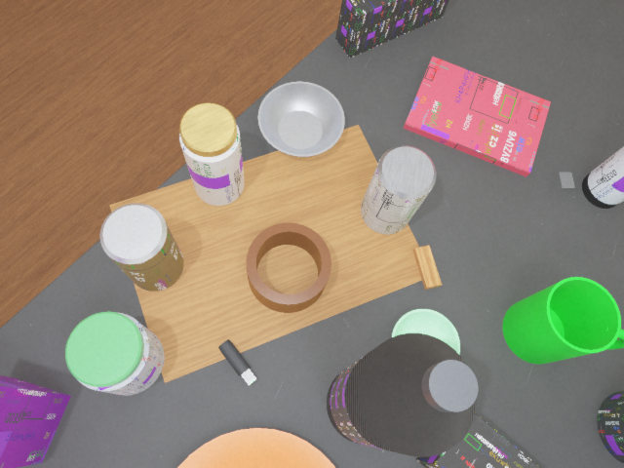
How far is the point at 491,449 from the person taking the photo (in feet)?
1.73

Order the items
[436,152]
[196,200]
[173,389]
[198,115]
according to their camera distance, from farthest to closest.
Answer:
1. [436,152]
2. [196,200]
3. [173,389]
4. [198,115]

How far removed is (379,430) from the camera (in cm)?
36.7

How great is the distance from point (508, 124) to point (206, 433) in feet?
1.86

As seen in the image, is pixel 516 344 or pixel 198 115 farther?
pixel 516 344

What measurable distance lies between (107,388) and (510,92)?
25.67 inches

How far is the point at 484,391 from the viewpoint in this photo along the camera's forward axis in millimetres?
617

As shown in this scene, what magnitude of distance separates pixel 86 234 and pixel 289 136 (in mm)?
1107

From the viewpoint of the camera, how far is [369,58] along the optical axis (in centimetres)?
77.0

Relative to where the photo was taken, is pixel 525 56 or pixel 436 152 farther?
pixel 525 56

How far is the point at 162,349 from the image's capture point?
590 millimetres

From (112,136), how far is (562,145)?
55.60 inches

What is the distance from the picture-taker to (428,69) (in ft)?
2.48

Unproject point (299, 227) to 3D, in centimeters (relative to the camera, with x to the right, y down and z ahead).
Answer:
(-1.4, -0.8, 61.8)

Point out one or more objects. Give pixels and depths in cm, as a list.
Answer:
- mug (571, 318): 62.8 cm
- can (397, 188): 56.3 cm
- jar (114, 354): 49.5 cm
- plug (237, 362): 59.2 cm

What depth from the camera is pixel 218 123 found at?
0.55m

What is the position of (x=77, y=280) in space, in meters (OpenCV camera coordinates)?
(-0.282, 0.056, 0.625)

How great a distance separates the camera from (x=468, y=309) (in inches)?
25.60
